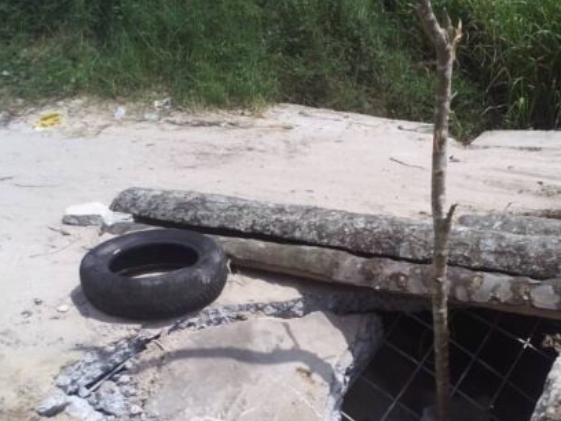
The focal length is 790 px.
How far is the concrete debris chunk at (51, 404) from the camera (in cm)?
371.1
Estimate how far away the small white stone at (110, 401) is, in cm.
390.0
